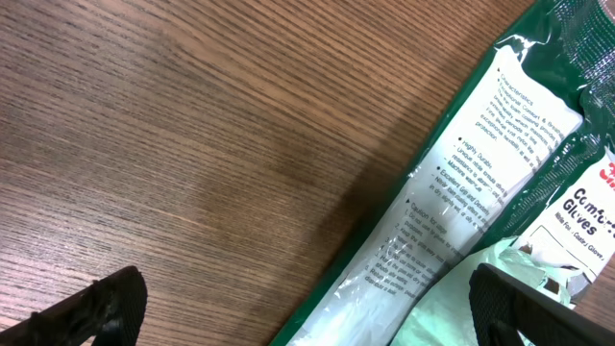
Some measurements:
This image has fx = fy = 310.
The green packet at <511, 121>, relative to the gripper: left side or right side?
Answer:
Right
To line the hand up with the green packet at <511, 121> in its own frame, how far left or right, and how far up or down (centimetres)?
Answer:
9.4 cm right; 3.1 cm up
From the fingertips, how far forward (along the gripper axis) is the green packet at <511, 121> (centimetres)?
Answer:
Roughly 6.9 cm
